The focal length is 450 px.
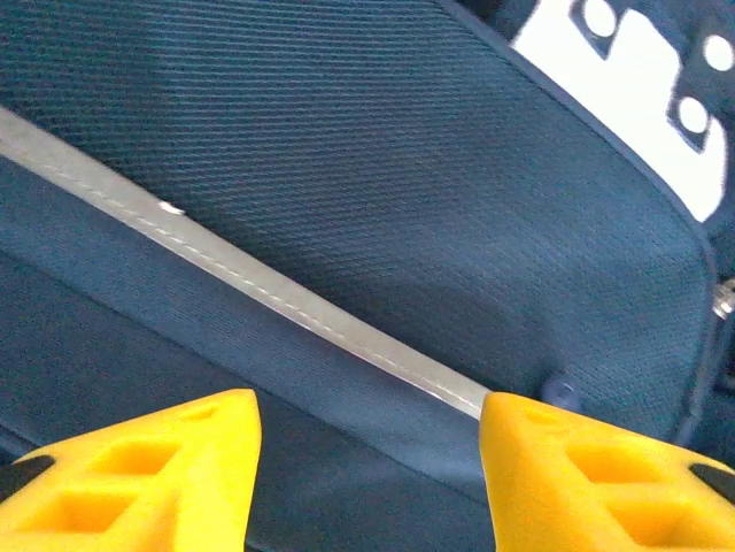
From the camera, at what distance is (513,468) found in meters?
0.076

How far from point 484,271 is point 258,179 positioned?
69mm

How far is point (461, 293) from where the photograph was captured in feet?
0.430

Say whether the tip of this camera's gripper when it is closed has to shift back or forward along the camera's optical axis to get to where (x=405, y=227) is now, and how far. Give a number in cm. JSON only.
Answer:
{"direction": "forward", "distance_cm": 3.2}

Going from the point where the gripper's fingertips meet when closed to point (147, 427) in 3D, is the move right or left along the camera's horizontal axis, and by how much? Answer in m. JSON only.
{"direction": "left", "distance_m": 0.037}

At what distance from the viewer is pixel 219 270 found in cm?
11.0

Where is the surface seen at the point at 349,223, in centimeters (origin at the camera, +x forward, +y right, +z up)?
(12.1, -0.4, 1.4)

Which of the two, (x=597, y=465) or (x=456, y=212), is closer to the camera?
(x=597, y=465)

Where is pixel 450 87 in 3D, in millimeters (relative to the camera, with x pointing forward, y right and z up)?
(135, 26, 56)

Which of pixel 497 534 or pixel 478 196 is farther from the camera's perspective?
pixel 478 196

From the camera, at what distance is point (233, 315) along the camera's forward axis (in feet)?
0.367

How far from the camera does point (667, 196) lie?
0.161m

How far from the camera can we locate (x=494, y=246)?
135 millimetres

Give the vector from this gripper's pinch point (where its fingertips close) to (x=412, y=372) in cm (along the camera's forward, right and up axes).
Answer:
(3.0, 1.2, 0.2)

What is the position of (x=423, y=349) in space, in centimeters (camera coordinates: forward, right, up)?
(12.7, 1.6, -2.1)

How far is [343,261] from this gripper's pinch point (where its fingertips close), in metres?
0.042

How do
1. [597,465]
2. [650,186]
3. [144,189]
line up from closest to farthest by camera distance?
[597,465] → [144,189] → [650,186]

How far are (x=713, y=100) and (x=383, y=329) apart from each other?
17.7 cm

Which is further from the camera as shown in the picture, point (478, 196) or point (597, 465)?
point (478, 196)

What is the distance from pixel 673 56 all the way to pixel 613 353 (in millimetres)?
125

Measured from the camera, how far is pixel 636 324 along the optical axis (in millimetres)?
152

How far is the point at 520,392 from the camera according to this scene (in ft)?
0.448

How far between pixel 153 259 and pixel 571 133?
0.439 ft

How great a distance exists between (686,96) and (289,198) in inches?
6.72

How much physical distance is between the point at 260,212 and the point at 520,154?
0.274 feet

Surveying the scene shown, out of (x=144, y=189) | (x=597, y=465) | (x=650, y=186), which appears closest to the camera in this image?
(x=597, y=465)

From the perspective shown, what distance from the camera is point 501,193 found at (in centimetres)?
13.8
